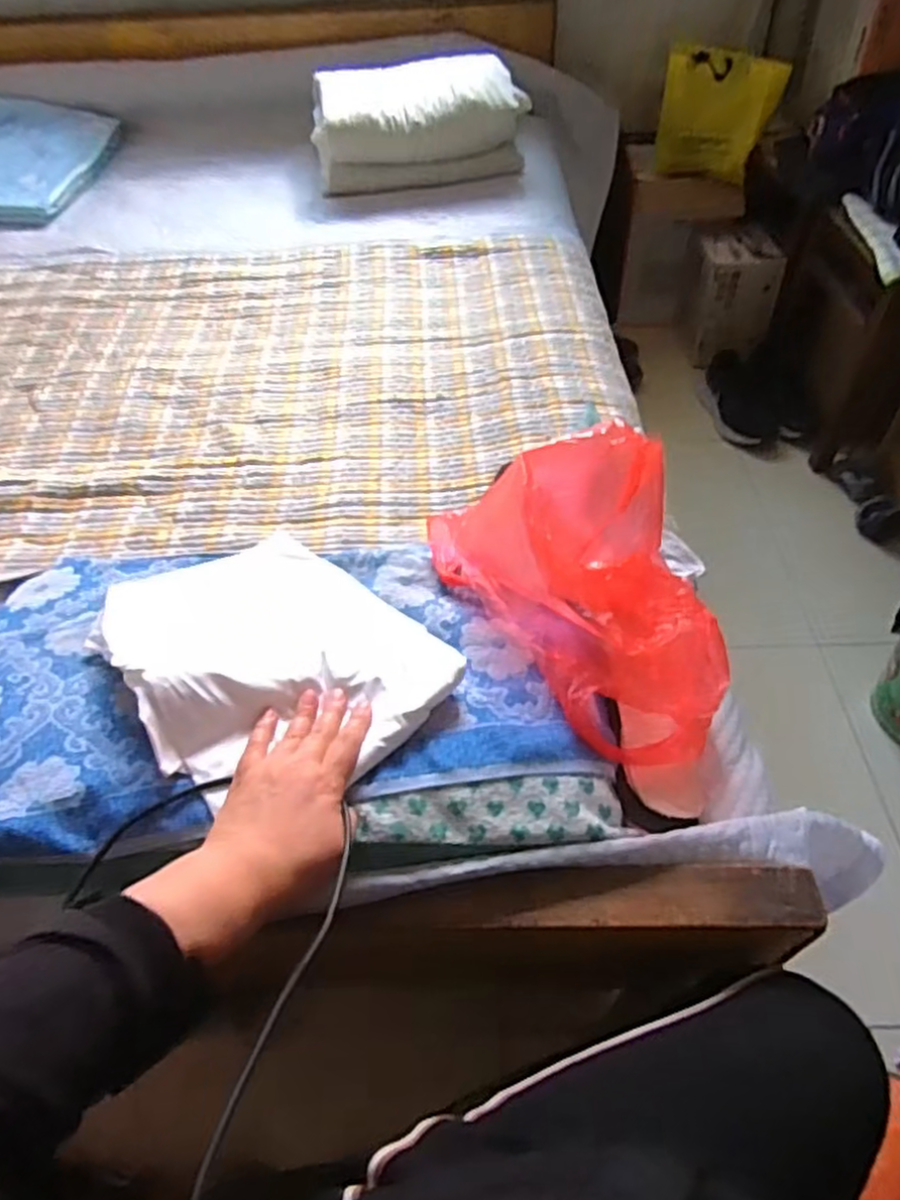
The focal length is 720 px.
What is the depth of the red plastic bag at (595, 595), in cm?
61.4
